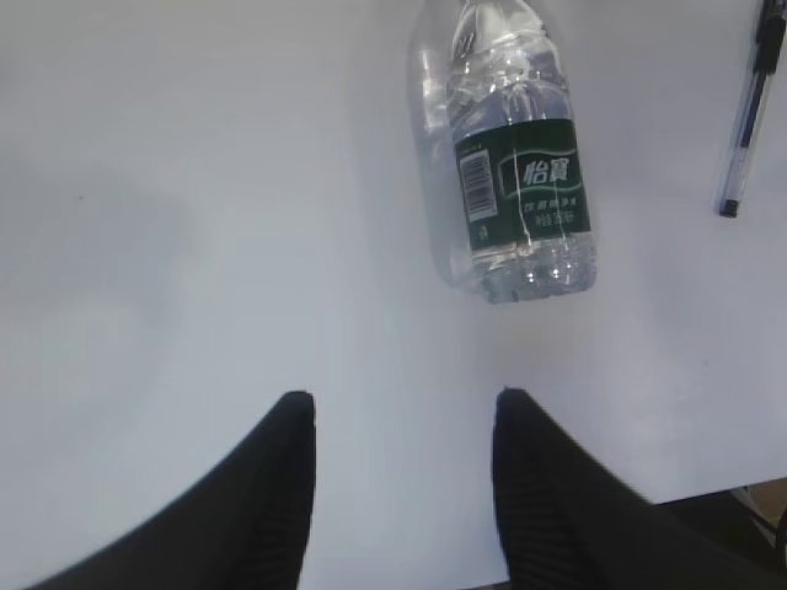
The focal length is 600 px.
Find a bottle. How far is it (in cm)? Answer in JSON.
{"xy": [509, 105], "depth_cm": 28.1}
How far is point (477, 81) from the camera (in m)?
0.287
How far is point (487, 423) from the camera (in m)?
0.333
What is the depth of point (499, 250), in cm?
28.3
